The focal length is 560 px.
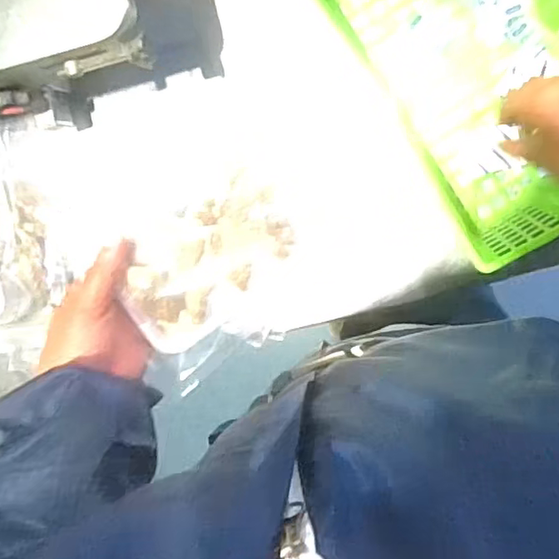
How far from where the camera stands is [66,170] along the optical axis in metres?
0.59

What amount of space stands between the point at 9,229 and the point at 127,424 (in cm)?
28.6

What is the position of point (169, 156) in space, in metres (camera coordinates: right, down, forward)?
(-0.117, -0.134, 0.604)

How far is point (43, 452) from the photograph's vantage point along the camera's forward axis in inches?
15.01

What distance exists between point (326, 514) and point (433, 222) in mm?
453

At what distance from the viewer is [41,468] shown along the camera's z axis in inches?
14.93

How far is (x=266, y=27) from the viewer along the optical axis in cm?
57.8

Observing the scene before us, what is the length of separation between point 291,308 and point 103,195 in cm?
23.5

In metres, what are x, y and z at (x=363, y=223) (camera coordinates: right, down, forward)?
(0.096, -0.065, 0.626)

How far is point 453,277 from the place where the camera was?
0.58 meters

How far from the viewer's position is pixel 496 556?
170 mm

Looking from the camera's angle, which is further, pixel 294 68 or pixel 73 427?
pixel 294 68

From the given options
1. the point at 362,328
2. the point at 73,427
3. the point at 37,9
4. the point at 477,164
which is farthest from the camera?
the point at 362,328

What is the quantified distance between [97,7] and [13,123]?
0.631 feet

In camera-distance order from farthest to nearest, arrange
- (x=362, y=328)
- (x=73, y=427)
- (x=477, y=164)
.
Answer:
(x=362, y=328), (x=477, y=164), (x=73, y=427)

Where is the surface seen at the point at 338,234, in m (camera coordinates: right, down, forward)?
(0.069, -0.053, 0.630)

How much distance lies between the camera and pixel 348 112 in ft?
1.95

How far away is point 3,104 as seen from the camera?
1.745ft

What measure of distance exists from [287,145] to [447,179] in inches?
7.09

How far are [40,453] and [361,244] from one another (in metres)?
0.38

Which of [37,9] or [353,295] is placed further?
[353,295]

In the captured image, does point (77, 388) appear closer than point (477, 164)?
Yes

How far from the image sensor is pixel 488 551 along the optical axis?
0.562 feet
